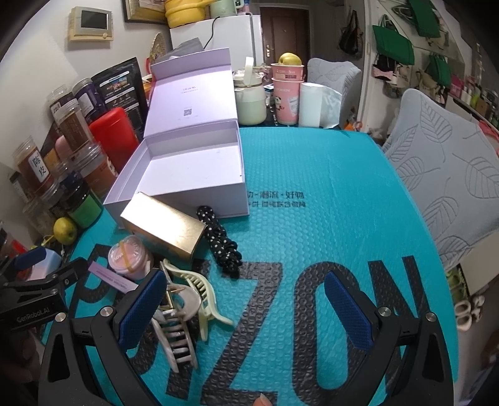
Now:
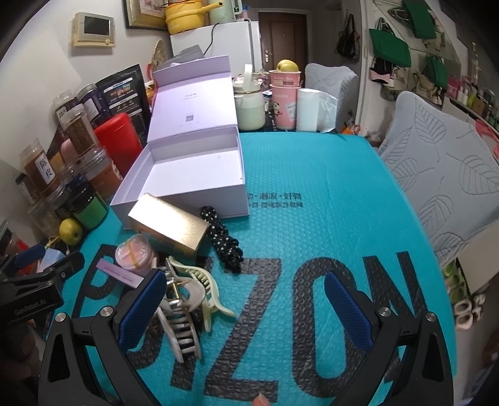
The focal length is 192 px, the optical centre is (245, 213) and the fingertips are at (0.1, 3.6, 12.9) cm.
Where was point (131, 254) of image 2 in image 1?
[124, 257]
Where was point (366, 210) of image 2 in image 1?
[371, 209]
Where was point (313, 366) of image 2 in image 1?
[314, 376]
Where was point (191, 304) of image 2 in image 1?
[186, 314]
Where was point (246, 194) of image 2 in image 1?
[246, 192]
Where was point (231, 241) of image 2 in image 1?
[229, 244]
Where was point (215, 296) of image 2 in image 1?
[212, 303]
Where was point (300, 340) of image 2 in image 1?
[301, 350]
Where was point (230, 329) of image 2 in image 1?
[227, 338]
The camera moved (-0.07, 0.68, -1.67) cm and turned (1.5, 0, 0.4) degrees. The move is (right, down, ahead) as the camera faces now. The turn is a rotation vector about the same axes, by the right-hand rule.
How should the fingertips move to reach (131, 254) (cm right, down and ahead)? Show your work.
In image 1: (124, 257)
Lens distortion: too large to triangulate
Estimated depth ≈ 21.6 cm
Right of the camera ≈ -14.9 cm
Down from the camera ≈ 5.4 cm
From the fingertips = (right, down, depth) − fingertips = (-14.9, 5.4, 21.6) − (0.1, 3.6, 12.9) = (-15.0, 1.8, 8.7) cm
Between the fingers? no
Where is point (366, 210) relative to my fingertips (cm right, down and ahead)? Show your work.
In image 1: (371, 209)
Lens distortion: too large to triangulate
Estimated depth ≈ 27.3 cm
Right of the camera ≈ 19.9 cm
Down from the camera ≈ -0.5 cm
From the fingertips = (right, down, depth) − fingertips = (19.9, -0.5, 27.3) − (0.1, 3.6, 12.9) = (19.8, -4.1, 14.4) cm
Between the fingers? no
